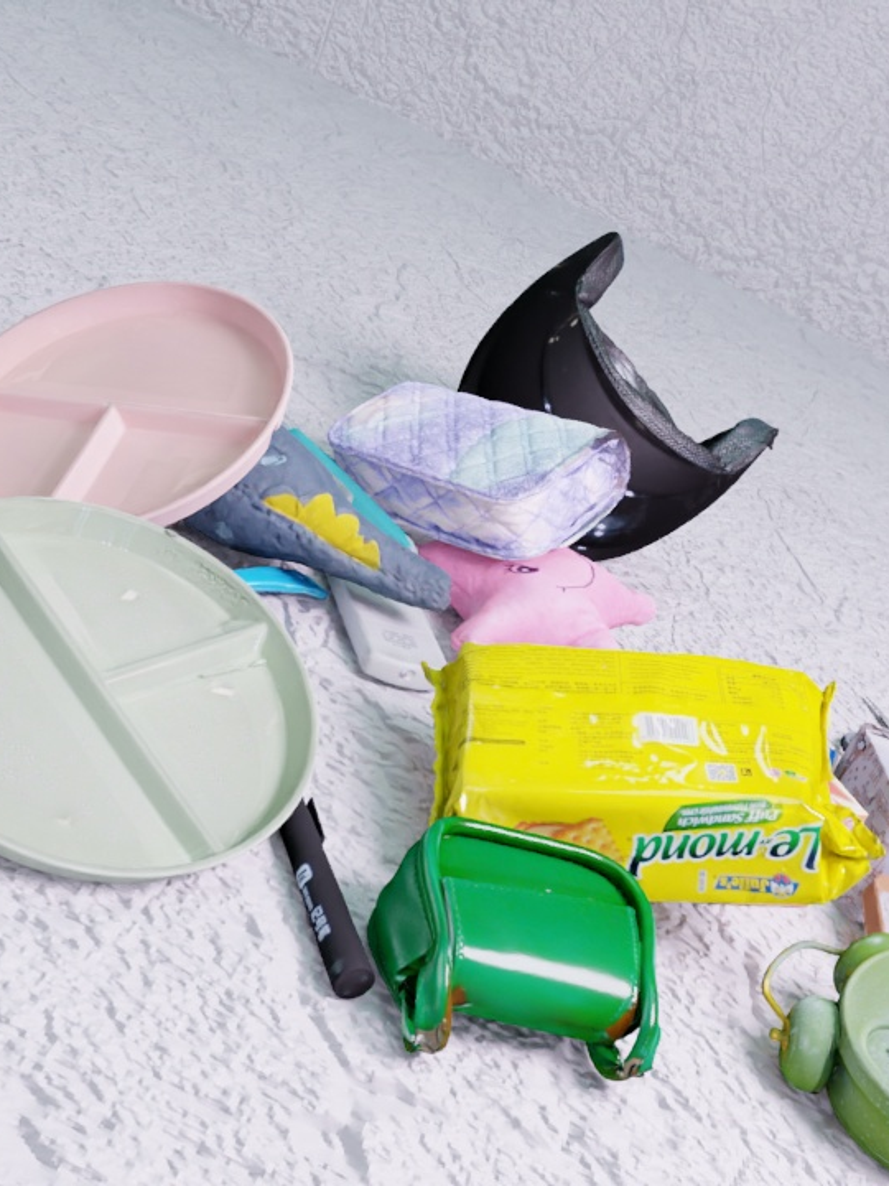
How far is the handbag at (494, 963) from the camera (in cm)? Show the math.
Opposite edges: (366, 943), (654, 943)
Real span across the view ≈ 13.6 cm
Span in pixels = 654 - 366 = 288 px
Focal length ≈ 1510 px
Depth = focal length * real span / span in pixels = 1510 * 13.6 / 288 = 71.3 cm
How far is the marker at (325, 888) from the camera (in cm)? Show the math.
Opposite edges: (293, 810), (359, 996)
Real span across the view ≈ 9.5 cm
Span in pixels = sqrt((359 - 293)^2 + (996 - 810)^2) = 197 px
Depth = focal length * real span / span in pixels = 1510 * 9.5 / 197 = 72.8 cm
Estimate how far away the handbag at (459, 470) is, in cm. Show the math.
Opposite edges: (327, 434), (616, 507)
Real span across the view ≈ 21.5 cm
Span in pixels = sqrt((616 - 327)^2 + (507 - 434)^2) = 298 px
Depth = focal length * real span / span in pixels = 1510 * 21.5 / 298 = 108.9 cm
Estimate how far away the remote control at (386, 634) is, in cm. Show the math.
Opposite edges: (326, 576), (430, 690)
Real span across the view ≈ 10.3 cm
Span in pixels = sqrt((430 - 326)^2 + (690 - 576)^2) = 154 px
Depth = focal length * real span / span in pixels = 1510 * 10.3 / 154 = 101.0 cm
